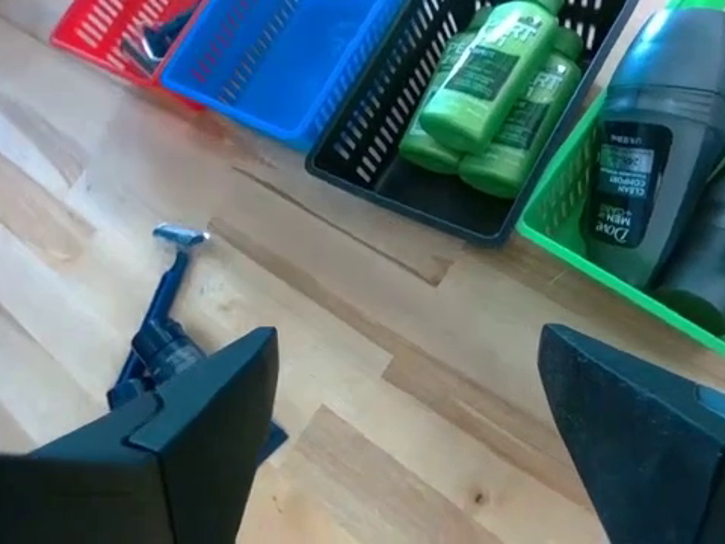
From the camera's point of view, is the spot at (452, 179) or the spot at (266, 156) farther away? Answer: The spot at (266, 156) lies farther out.
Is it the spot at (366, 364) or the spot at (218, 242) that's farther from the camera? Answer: My answer is the spot at (218, 242).
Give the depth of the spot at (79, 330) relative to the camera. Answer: Somewhere near 33.8 centimetres.
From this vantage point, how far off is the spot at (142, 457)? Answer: The depth is 5.7 centimetres.
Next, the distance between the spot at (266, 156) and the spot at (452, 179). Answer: Roughly 12.8 centimetres in a straight line.
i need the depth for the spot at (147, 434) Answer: Its depth is about 6.2 centimetres.
